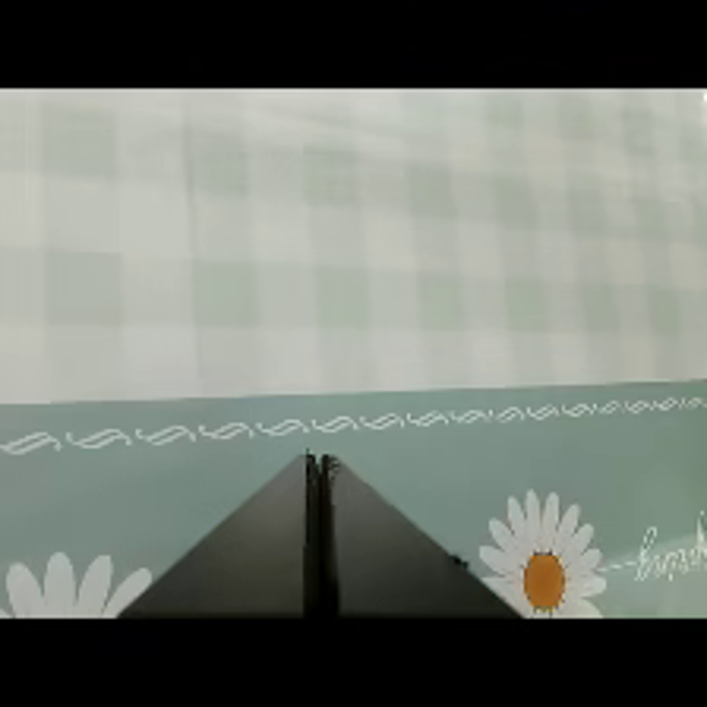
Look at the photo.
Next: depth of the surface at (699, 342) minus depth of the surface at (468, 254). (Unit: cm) 11.9
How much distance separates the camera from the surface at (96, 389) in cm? 38.0
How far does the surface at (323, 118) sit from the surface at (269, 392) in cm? 17.8
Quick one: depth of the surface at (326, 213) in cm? 46.4
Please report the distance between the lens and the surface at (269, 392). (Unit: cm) 42.8
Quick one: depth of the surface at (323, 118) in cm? 47.2
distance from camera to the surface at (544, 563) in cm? 51.3
